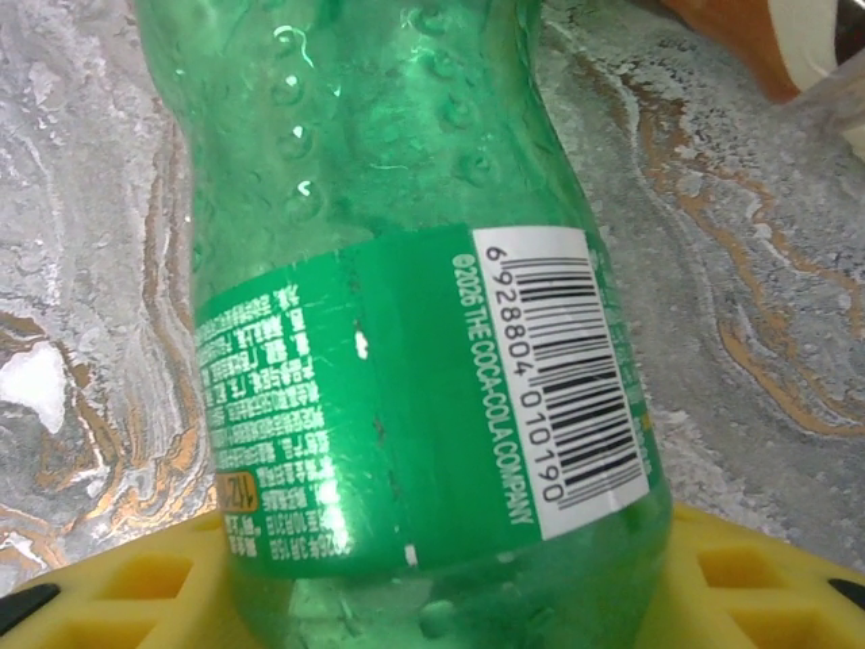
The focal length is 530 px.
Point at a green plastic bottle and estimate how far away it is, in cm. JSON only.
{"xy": [439, 480], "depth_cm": 5.2}
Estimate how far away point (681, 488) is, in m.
0.104
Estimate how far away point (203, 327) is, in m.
0.065
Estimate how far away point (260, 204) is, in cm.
6.1
